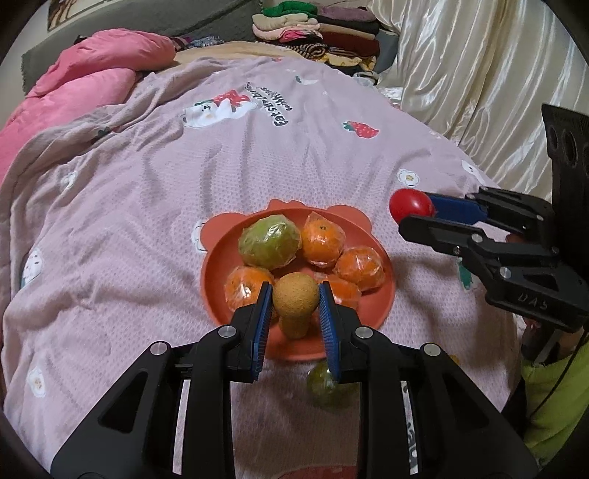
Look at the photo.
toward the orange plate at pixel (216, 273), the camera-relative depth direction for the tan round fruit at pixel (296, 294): farther
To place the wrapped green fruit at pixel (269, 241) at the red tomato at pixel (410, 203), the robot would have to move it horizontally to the right in the image.
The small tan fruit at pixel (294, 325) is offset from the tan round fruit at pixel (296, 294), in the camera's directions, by 0.001 m to the left, 0.028 m down and 0.026 m forward.
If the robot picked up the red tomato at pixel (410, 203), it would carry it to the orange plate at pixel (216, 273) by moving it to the left in the frame.
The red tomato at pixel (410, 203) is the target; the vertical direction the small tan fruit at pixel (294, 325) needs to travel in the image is up.
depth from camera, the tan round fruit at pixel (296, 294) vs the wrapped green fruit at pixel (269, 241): closer
